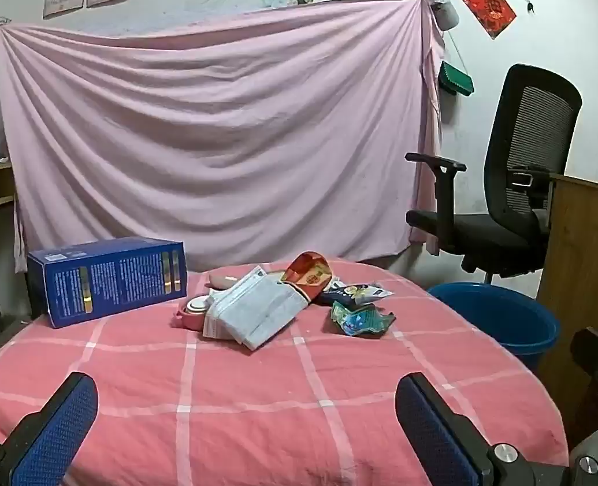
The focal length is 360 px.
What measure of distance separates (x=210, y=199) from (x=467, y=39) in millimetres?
1389

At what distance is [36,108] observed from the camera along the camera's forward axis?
0.987 m

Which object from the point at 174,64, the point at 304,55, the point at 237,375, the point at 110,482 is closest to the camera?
the point at 110,482

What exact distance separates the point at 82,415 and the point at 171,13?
143.1 centimetres

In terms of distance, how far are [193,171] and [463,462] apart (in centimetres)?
125.4

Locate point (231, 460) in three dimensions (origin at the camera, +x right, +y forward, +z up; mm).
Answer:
(-38, 188, -135)

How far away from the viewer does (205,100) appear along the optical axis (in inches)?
45.16

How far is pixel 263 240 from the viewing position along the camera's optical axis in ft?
4.336

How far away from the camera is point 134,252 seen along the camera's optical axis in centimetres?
38.2

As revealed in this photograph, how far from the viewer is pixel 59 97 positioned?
1.009m

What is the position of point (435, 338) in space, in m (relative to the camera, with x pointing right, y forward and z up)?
(0.143, 0.337, -0.094)

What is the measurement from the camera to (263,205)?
129.5 cm

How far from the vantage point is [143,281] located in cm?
39.0

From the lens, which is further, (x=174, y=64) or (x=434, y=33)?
(x=434, y=33)

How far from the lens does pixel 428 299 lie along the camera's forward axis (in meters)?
0.453

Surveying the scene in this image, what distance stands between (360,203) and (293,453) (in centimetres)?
124.8

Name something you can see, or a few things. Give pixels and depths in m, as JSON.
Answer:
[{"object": "pink sheet", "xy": [218, 133], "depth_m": 1.190}, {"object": "dark blue box", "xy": [108, 286], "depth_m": 0.357}, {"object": "pink checked cloth", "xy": [241, 422], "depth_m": 0.215}, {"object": "blue bucket", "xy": [498, 321], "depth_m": 0.615}, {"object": "crumpled green wrapper", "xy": [360, 319], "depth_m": 0.362}, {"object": "black office chair", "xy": [501, 185], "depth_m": 0.821}]

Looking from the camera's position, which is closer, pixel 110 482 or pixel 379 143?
pixel 110 482
